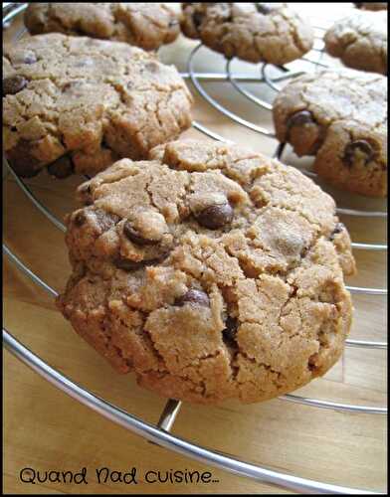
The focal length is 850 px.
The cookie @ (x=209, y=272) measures 3 inches across.
